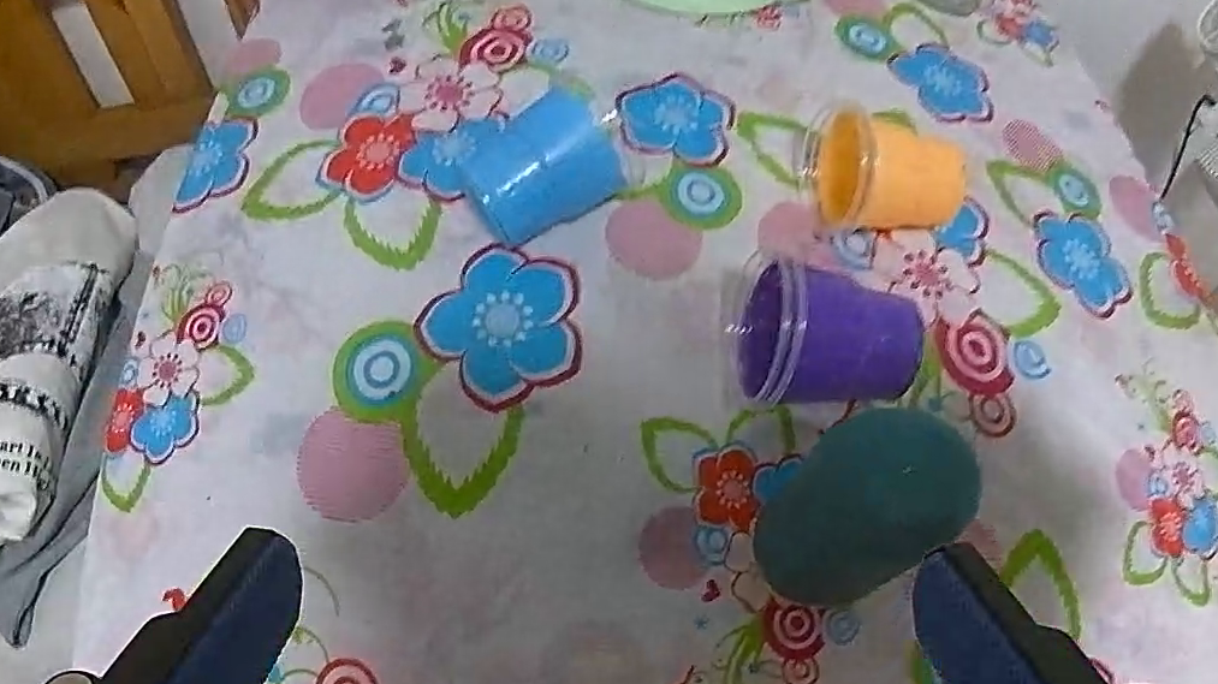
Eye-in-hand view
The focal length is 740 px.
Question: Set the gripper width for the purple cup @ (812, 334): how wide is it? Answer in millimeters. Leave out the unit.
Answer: 59

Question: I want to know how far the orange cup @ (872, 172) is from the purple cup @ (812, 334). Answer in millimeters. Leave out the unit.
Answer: 113

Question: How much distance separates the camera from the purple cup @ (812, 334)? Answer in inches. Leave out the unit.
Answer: 12.0

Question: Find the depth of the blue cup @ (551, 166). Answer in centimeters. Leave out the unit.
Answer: 36.3

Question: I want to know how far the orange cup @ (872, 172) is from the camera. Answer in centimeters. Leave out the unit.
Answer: 36.2

